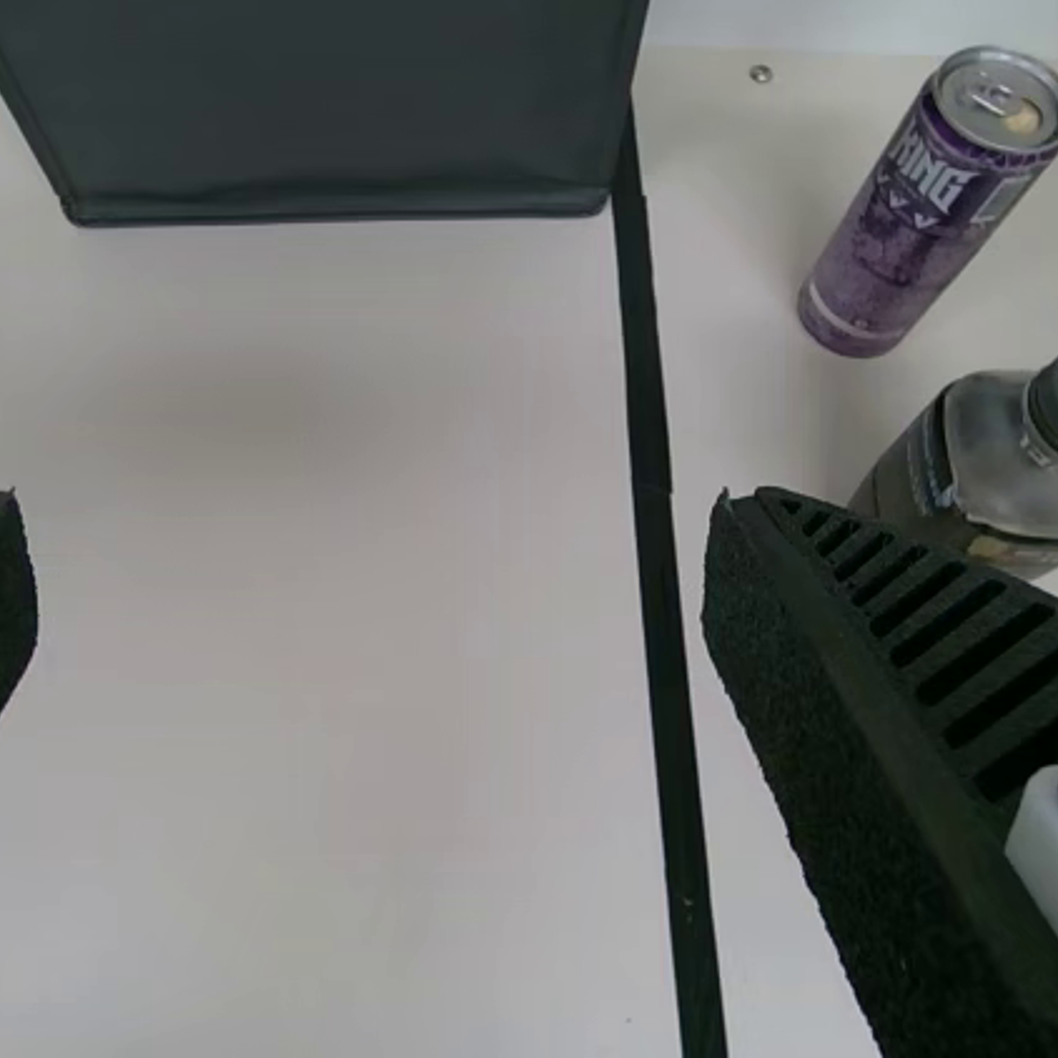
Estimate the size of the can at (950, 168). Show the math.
True size ≈ 15.7 cm
Opposite edges: (812, 335), (1039, 61)
Size in pixels = √((1039 - 812)² + (335 - 61)²) = 356 px
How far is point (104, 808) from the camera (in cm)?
40.6
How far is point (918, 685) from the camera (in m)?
0.08
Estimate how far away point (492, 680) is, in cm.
43.1
